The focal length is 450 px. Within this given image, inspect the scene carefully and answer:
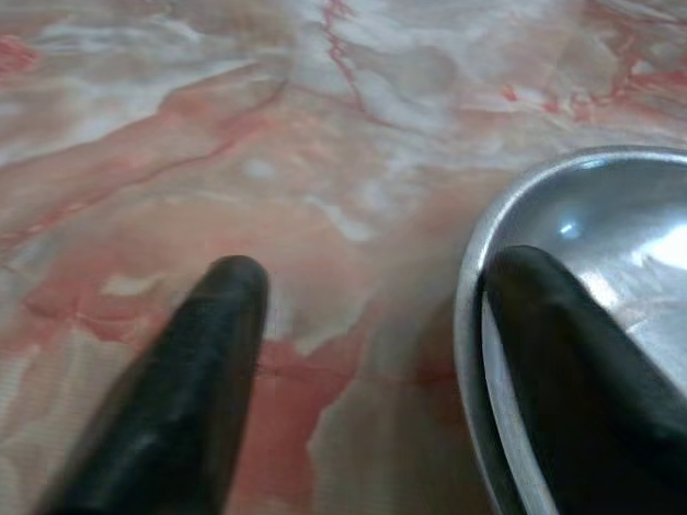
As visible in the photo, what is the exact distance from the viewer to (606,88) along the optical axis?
27.7 centimetres

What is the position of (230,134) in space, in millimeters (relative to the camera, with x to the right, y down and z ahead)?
(-49, -54, 194)

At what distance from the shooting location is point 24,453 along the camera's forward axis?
10.4 cm

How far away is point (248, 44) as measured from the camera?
0.829ft

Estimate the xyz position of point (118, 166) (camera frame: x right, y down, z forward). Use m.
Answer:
(-0.087, -0.035, 0.172)

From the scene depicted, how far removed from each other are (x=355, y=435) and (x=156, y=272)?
79 millimetres

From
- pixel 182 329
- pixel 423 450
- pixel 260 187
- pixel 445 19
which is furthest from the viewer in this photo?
pixel 445 19

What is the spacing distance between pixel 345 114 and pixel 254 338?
6.03 inches

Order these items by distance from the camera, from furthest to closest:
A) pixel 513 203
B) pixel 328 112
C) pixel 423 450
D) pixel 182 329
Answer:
pixel 328 112 → pixel 513 203 → pixel 423 450 → pixel 182 329

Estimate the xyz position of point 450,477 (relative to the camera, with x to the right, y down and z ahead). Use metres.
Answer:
(0.027, 0.055, 0.110)

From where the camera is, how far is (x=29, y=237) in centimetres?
14.4

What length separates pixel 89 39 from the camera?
0.767ft

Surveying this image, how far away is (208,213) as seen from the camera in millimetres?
161

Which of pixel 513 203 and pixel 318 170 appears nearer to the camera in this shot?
pixel 513 203

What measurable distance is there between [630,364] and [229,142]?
0.168m

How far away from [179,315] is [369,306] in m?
0.075

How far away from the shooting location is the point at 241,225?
0.521 ft

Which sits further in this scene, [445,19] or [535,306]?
[445,19]

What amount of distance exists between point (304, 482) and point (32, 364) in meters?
0.077

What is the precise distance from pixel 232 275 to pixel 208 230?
0.069 meters

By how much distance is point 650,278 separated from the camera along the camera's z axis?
0.154 m

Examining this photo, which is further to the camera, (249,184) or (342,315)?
(249,184)

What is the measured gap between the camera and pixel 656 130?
24.8 centimetres
